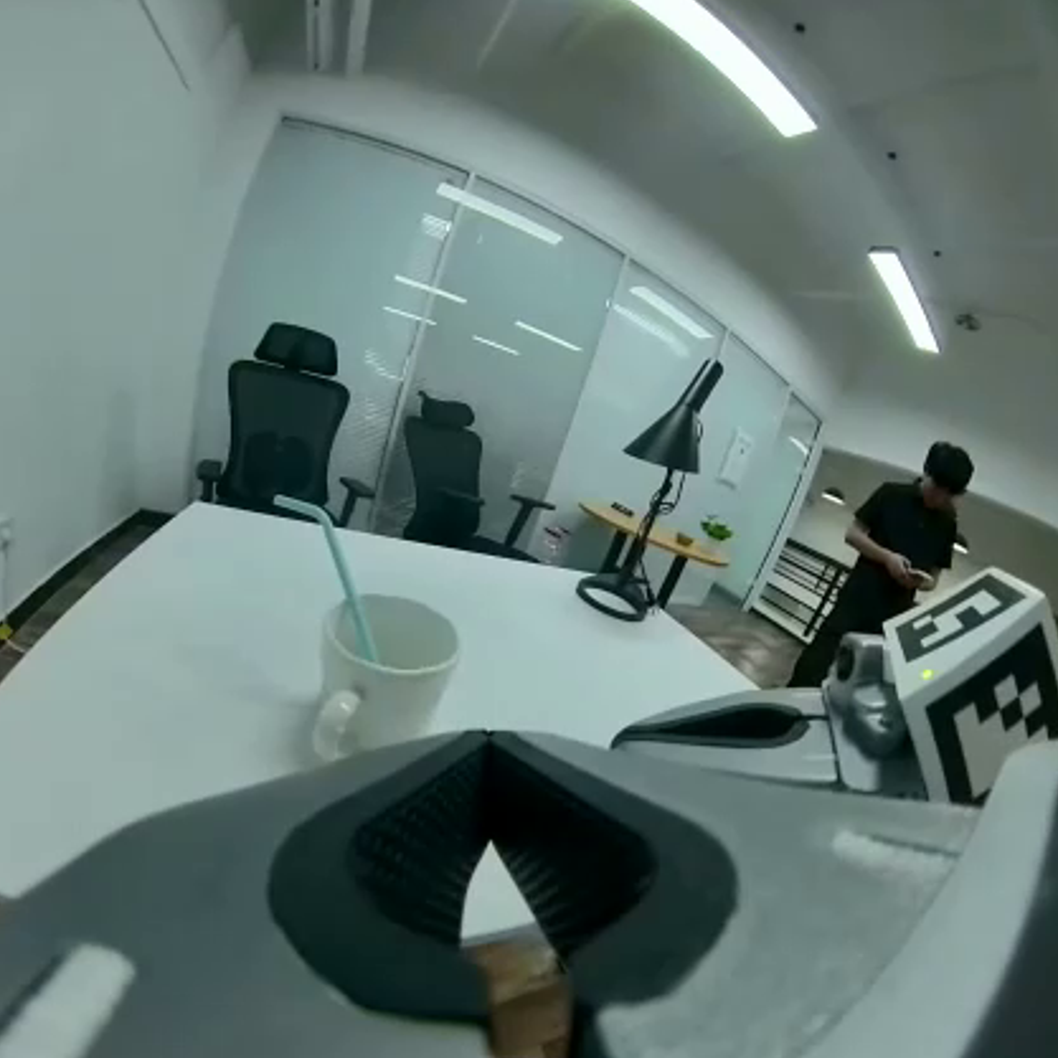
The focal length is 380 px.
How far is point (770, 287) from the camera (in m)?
2.320
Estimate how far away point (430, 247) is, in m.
1.728
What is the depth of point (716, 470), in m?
2.710
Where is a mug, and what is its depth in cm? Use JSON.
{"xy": [384, 701], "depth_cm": 22.2}
